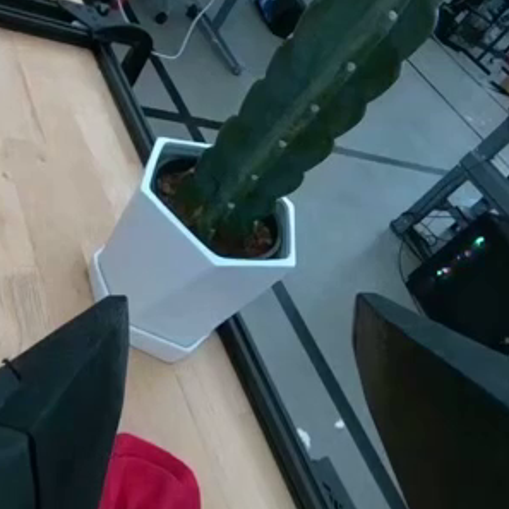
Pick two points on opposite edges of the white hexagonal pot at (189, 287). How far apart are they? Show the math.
Actual size ≈ 11.6 cm
Opposite edges: (123, 213), (251, 300)
Apparent size = √((251 − 123)² + (300 − 213)²) = 155 px
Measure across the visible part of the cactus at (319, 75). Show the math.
Actual size ≈ 6.5 cm
Opposite edges: (280, 47), (363, 108)
Apparent size = √((363 − 280)² + (108 − 47)²) = 103 px
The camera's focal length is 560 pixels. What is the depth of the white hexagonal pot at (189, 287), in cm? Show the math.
Depth = focal length × actual size / apparent size = 560 × 11.6 / 155 = 41.9 cm
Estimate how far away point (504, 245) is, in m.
2.21
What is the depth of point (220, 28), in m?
3.54
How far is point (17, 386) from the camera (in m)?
0.07
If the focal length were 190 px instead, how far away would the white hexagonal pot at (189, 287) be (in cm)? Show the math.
Depth = focal length × actual size / apparent size = 190 × 11.6 / 155 = 14.2 cm
